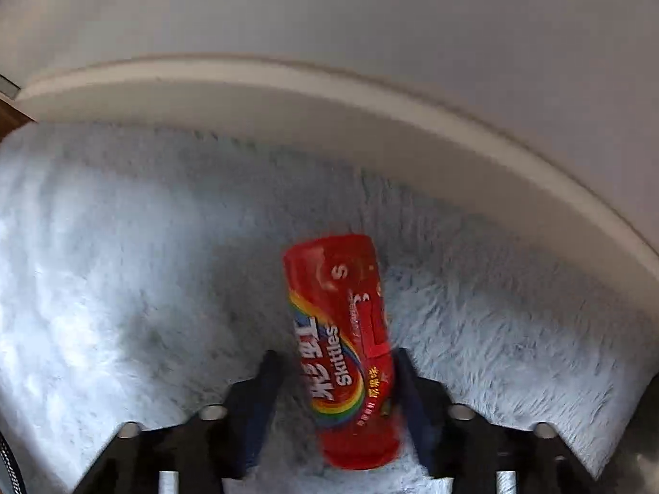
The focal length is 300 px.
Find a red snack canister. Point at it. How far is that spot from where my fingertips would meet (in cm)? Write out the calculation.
Where the fingertips would meet: pixel (338, 359), depth ≈ 13.1 cm
Red snack canister: pixel (336, 299), depth ≈ 9.2 cm
Ahead = object depth - fingertip depth = 9.2 - 13.1 = -3.9 cm
Right of the fingertips ≈ 0.0 cm
Down from the fingertips ≈ -2.9 cm
Straight-line distance = sqrt(ahead^2 + right^2 + down^2) = sqrt((-3.9)^2 + 0.0^2 + (-2.9)^2) = 4.9 cm
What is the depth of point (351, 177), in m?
0.113
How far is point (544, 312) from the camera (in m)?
0.120
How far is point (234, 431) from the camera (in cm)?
7.0
